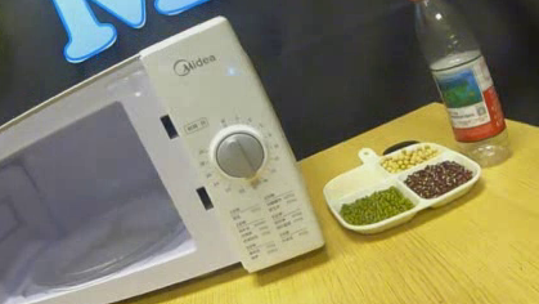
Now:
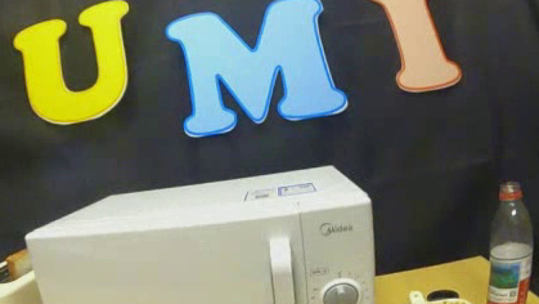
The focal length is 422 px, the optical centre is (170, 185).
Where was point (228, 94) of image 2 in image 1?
[100, 9]
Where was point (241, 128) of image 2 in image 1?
[123, 38]
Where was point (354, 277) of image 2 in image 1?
[245, 122]
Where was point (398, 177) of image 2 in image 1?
[309, 42]
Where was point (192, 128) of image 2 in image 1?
[73, 54]
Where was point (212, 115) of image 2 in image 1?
[90, 34]
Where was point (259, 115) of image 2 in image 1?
[137, 19]
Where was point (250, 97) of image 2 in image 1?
[123, 5]
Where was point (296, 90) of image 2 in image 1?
out of view
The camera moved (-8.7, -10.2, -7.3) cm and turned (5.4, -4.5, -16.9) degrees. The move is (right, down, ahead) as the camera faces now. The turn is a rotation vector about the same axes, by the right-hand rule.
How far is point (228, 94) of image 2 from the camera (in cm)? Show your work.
Same point in image 1: (100, 9)
Lens distortion: too large to triangulate
Estimated depth ≈ 81.2 cm
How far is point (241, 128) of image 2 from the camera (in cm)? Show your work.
Same point in image 1: (123, 38)
Lens distortion: too large to triangulate
Estimated depth ≈ 81.1 cm
